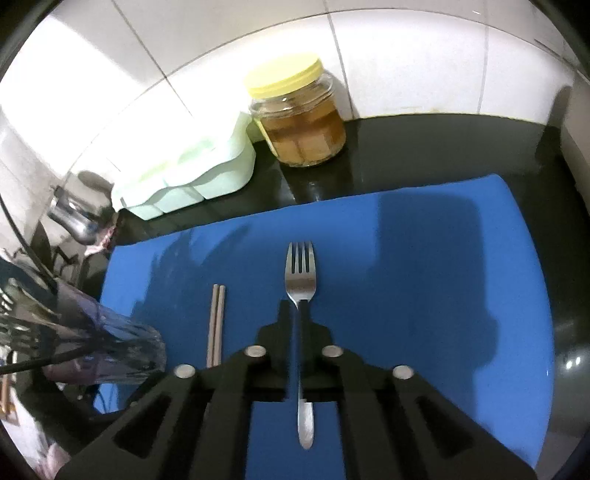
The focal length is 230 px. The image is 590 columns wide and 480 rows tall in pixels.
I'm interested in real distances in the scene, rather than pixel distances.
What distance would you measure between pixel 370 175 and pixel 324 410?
8.37 inches

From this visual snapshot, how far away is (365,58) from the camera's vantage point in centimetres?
17.8

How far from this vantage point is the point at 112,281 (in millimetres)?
270

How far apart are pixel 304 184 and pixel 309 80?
0.351ft

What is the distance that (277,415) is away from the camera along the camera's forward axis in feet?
0.457

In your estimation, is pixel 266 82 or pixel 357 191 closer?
pixel 266 82

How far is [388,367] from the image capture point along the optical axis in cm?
13.4

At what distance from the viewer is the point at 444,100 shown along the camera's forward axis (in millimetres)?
206

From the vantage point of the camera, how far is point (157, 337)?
191mm

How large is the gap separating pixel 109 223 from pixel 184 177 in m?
0.273

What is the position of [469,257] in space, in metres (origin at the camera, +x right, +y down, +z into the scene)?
(0.141, 0.008, 0.145)

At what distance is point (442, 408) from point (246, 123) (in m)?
0.277

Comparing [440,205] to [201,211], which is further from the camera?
[201,211]

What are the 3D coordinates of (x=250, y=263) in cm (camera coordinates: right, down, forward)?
(-4.2, 1.5, 20.5)

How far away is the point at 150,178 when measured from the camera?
0.221 m

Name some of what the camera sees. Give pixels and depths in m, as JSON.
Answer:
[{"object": "pale green container", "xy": [192, 177], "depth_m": 0.211}, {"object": "steel fork", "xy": [301, 273], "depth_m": 0.175}, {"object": "yellow lid", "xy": [284, 75], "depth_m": 0.147}]

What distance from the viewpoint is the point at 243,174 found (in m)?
0.241

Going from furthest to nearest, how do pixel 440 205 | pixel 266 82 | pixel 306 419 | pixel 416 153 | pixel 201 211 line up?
pixel 201 211, pixel 416 153, pixel 440 205, pixel 266 82, pixel 306 419
